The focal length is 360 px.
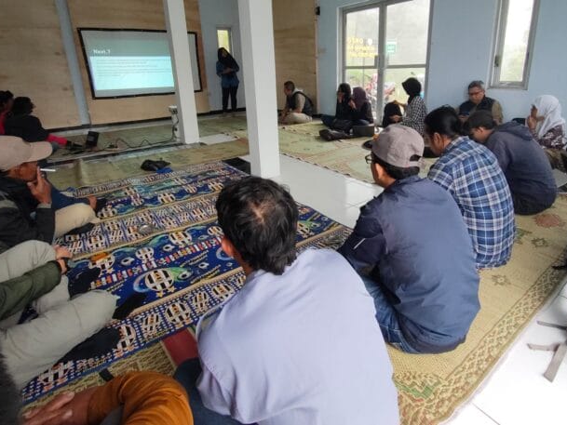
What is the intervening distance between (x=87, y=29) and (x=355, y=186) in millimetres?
6299

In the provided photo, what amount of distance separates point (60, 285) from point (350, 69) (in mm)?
6612

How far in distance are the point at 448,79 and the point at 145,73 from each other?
585 centimetres

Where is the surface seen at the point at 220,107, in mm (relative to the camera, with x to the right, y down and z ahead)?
(-1507, -2541, 8769)

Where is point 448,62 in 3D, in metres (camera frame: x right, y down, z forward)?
(2.47, -2.24, 5.21)

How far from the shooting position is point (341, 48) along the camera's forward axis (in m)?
7.02

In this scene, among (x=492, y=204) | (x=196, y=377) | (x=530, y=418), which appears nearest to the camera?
(x=196, y=377)

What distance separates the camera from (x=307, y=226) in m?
2.63

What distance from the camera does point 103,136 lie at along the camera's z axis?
6.41 meters

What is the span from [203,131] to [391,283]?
226 inches

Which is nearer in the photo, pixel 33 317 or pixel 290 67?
pixel 33 317

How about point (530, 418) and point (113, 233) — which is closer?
point (530, 418)

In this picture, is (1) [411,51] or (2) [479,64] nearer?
(2) [479,64]

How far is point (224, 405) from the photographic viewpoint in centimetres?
78

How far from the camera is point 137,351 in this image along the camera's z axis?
156cm

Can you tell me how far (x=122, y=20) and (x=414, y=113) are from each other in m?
5.99

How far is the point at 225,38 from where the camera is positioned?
8.57 metres

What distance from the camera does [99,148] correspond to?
17.7 feet

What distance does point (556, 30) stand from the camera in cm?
396

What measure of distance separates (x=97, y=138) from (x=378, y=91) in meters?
4.80

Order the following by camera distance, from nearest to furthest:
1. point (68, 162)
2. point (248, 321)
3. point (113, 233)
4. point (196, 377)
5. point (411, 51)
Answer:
point (248, 321) < point (196, 377) < point (113, 233) < point (68, 162) < point (411, 51)

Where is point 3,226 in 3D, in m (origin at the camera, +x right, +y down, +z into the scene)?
(-1.27, 0.06, 1.72)

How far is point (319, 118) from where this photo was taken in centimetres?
773
